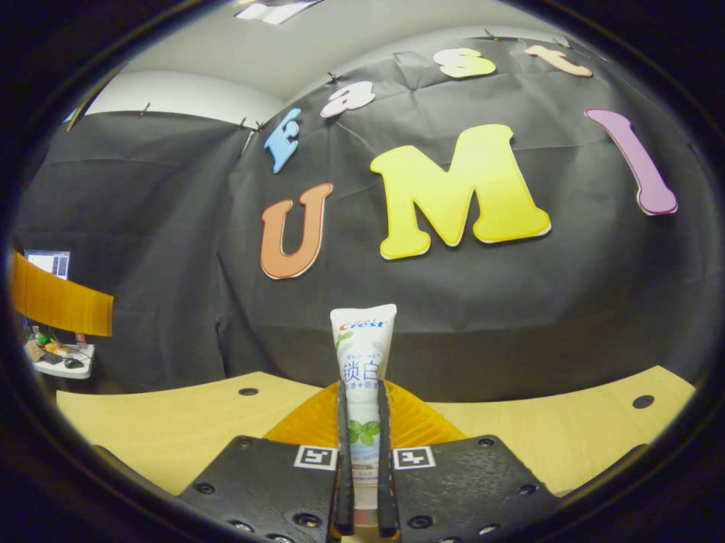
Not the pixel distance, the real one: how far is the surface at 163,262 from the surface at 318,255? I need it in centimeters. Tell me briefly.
Around 73.7 cm.
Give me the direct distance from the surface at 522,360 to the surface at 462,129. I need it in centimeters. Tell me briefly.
Close to 56.7 cm.
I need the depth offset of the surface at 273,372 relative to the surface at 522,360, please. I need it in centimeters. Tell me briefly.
That's about 29.9 cm.
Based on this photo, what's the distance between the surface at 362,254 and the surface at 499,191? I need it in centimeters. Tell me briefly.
About 32.1 cm apart.
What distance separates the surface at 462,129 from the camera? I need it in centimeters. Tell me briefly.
It's 44.0 cm away.
